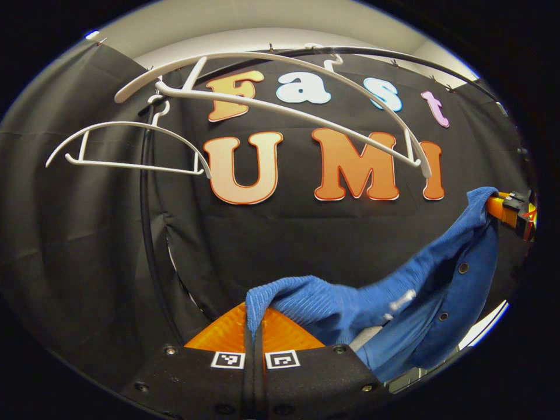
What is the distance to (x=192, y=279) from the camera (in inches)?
21.70

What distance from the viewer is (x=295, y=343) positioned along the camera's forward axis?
0.079m

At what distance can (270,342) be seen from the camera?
0.264ft

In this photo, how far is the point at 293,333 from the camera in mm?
90

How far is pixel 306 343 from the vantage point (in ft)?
0.260

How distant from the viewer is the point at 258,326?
0.094 metres

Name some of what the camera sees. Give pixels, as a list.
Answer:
- black upright pole [149,233]
- blue ribbed shirt [408,291]
- white hanger [292,111]

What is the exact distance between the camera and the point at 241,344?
0.076m

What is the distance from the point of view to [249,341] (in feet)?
0.262

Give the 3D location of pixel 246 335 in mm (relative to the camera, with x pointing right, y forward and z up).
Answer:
(-17, 85, -84)
